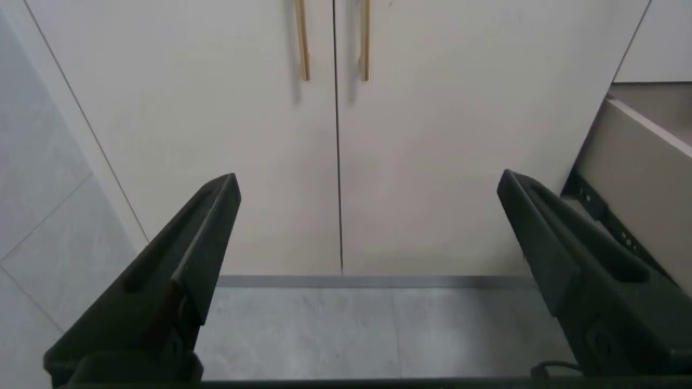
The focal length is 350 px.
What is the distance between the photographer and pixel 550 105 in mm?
528

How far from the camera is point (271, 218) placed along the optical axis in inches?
26.97

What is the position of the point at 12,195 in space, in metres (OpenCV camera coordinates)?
(-0.450, -0.007, 0.469)

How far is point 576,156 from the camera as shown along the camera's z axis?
0.588m

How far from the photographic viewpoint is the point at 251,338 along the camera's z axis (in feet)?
2.648

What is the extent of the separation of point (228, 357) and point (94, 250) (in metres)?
0.358

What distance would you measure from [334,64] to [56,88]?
0.414 metres

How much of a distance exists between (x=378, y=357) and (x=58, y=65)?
0.779 meters

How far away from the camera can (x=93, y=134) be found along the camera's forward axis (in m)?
0.560

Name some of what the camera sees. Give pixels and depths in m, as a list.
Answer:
- cupboard doors (434, 129): 0.555 m

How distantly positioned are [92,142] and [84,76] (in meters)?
0.116

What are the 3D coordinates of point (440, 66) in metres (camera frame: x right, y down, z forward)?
(0.139, -0.189, 0.489)

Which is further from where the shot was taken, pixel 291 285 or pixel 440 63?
pixel 291 285

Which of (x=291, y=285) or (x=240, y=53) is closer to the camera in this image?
(x=240, y=53)

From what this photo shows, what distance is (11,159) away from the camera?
0.466 metres

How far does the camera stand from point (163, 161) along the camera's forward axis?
1.947 ft

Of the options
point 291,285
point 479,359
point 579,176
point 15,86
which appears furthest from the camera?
point 291,285

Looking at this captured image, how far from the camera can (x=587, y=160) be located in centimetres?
58.6
